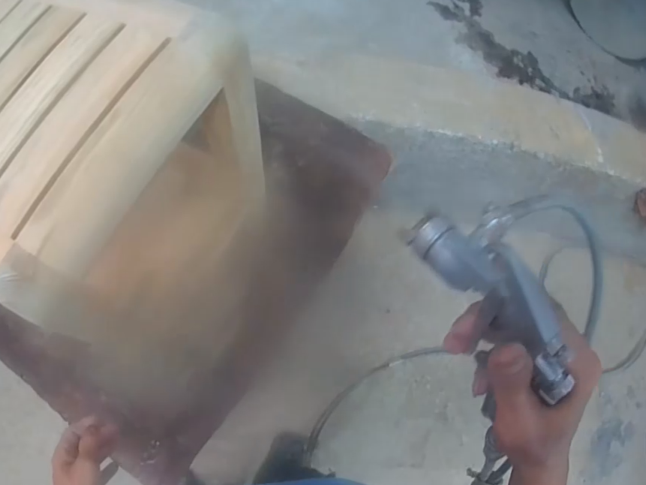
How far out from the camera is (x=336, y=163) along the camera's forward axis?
85.3cm

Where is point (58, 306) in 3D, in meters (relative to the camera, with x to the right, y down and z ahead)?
(-0.189, 0.043, 0.291)

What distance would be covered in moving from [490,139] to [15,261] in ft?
3.775

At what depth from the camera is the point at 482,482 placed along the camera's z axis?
0.420 metres

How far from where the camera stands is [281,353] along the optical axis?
1357 mm

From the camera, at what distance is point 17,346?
26.15 inches

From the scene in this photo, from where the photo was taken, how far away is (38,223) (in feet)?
0.947

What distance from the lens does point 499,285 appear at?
0.225m

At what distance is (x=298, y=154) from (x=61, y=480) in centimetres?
67.2

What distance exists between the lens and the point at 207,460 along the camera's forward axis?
3.855 ft

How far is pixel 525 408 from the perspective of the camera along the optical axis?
22.2cm

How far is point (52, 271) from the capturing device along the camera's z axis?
28.8 centimetres

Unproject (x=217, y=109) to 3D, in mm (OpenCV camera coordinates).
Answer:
(-99, -135, 444)

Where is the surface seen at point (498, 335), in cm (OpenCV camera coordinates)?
(10.1, 4.7, 24.3)
